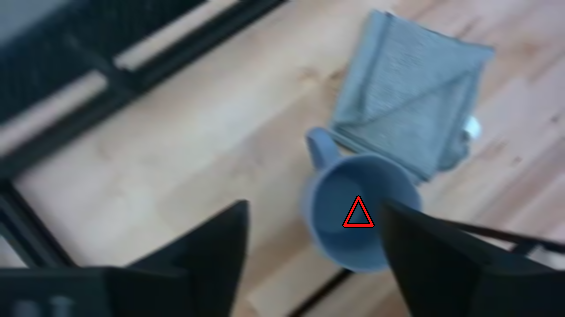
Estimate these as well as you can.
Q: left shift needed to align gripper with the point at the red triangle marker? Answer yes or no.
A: No
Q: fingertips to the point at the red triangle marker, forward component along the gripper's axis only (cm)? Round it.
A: 17 cm
